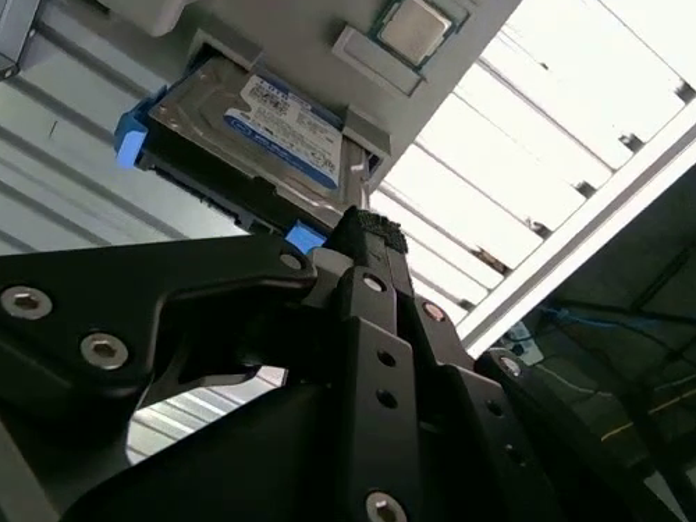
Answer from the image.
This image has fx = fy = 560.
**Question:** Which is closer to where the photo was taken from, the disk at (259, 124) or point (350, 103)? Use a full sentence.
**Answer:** Between the disk at (259, 124) and point (350, 103), the one that comes first in depth is the disk at (259, 124).

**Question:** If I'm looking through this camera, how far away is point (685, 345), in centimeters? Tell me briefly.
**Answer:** Point (685, 345) is at a depth of 144.2 cm.

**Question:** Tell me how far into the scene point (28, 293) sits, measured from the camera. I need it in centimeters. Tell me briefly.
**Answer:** Measured from the camera, point (28, 293) is 7.3 cm away.

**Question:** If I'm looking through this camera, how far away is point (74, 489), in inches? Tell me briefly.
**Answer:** The camera sees point (74, 489) at a depth of 2.5 in.

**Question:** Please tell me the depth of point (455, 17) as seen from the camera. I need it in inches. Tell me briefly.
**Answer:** Along the camera's viewing axis, point (455, 17) is 12.2 in out.

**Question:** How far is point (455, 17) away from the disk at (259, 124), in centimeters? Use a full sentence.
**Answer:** The vector from point (455, 17) to the disk at (259, 124) has a length of 13.7 cm.

